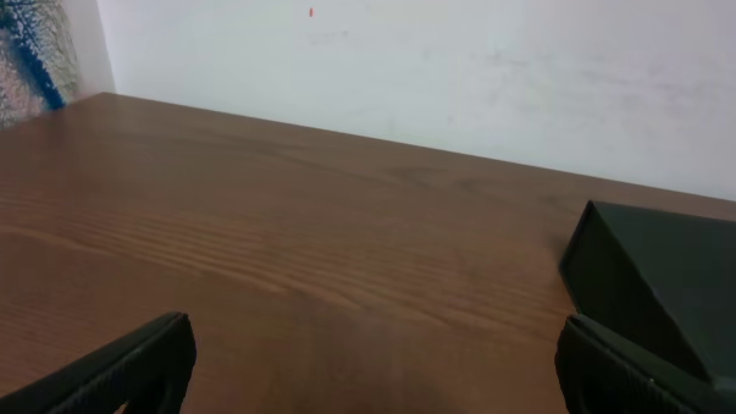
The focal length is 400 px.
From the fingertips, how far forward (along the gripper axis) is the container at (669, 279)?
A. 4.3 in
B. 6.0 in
B.

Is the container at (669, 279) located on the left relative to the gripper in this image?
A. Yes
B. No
B.

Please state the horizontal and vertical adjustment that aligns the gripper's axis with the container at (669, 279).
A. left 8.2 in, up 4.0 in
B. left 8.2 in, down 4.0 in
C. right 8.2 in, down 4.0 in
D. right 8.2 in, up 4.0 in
C.

